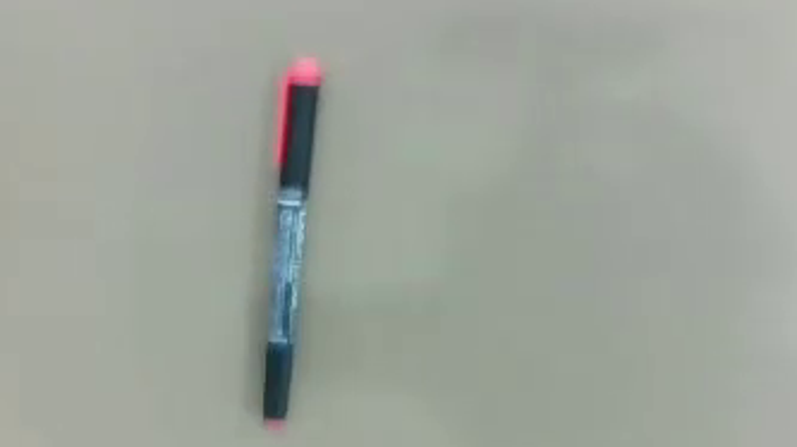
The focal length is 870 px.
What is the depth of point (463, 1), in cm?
30.1
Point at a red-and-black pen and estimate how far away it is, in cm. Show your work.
Position in the image: (286, 245)
Edge pixels: (268, 422), (303, 58)
Size in the image = sqrt((303 - 268)**2 + (422 - 58)**2) = 366 px
Physical size ~ 13.7 cm
Depth = focal length * physical size / size in the image = 870 * 13.7 / 366 = 32.6 cm
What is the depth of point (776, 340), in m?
0.331
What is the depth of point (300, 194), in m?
0.310
